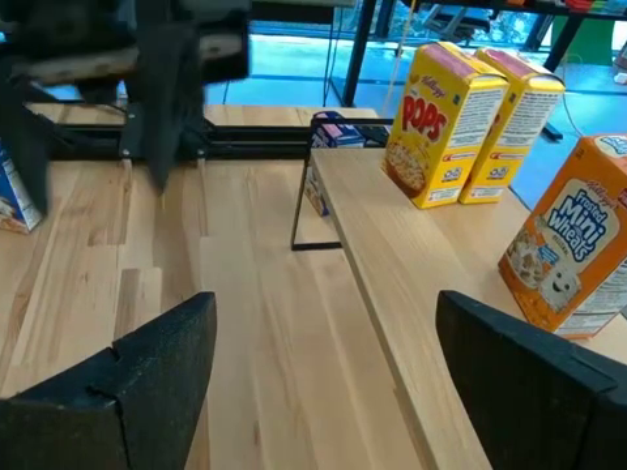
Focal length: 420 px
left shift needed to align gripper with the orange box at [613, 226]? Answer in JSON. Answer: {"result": false}
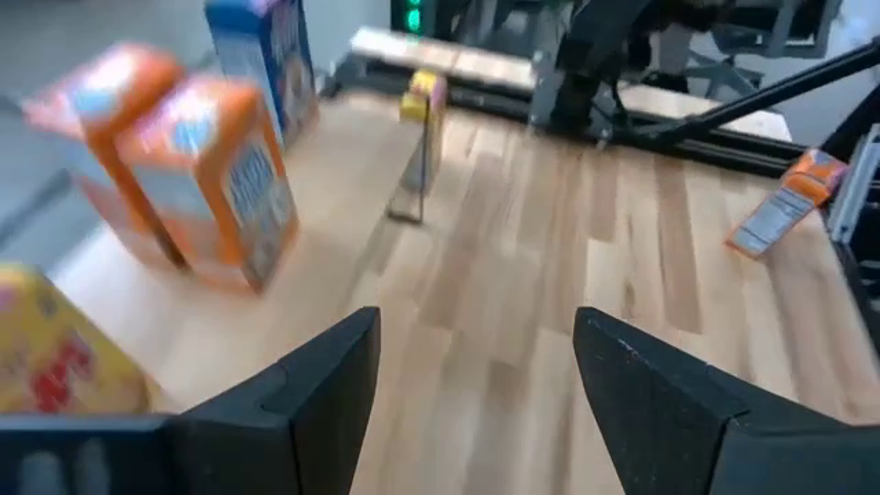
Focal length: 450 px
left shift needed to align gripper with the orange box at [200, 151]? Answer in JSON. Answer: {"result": true}
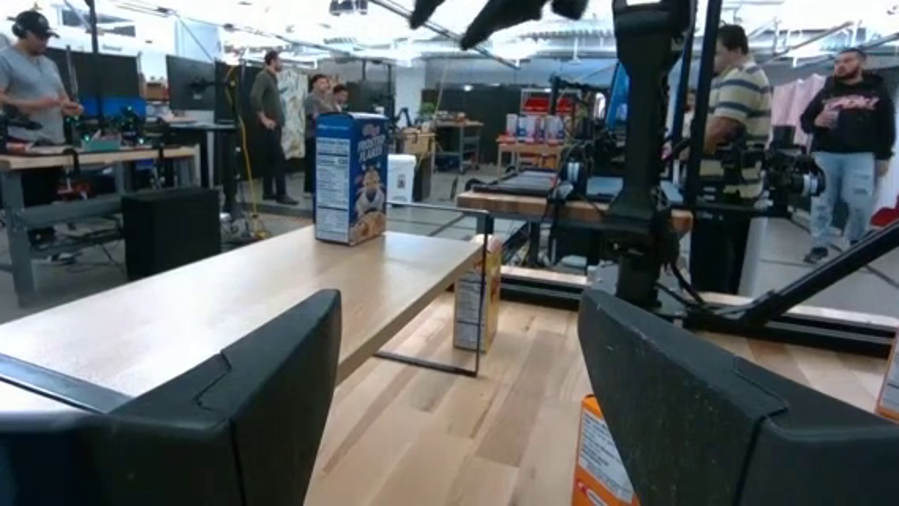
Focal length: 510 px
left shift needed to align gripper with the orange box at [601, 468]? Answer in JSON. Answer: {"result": false}
